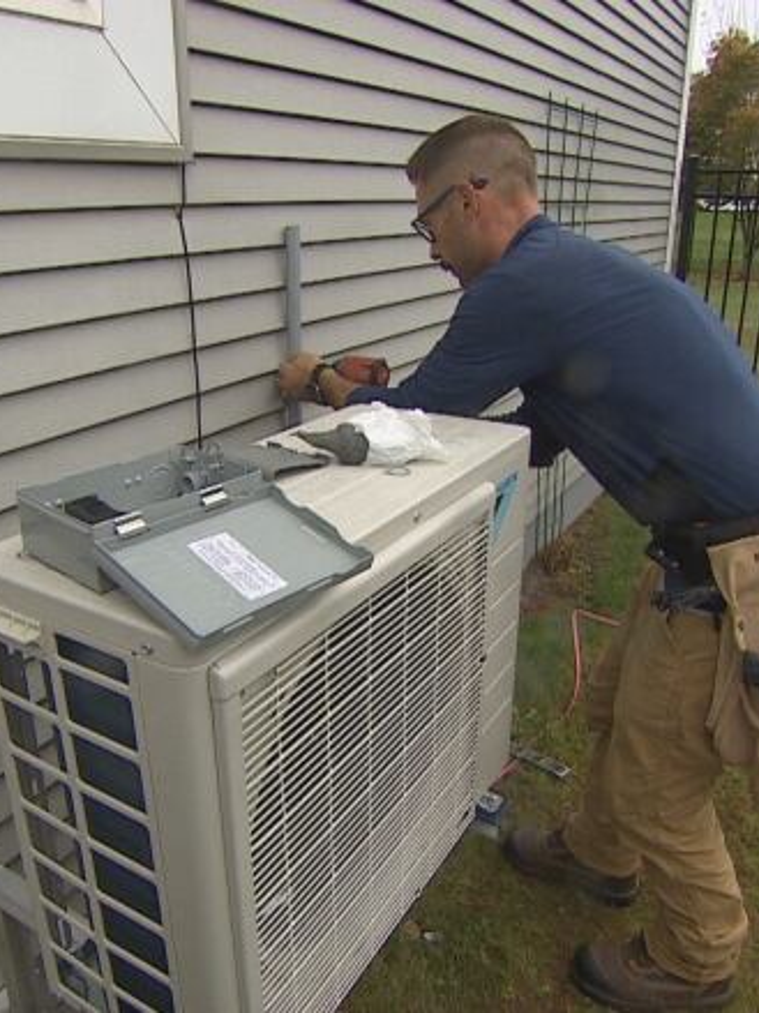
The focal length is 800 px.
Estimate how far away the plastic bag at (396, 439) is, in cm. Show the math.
Edges: (346, 421), (431, 421)
Real size ≈ 16.9 cm
Apparent size = 431 − 346 = 85 px
Distance = focal length × real size ÷ apparent size = 800 × 16.9 ÷ 85 = 159.1 cm
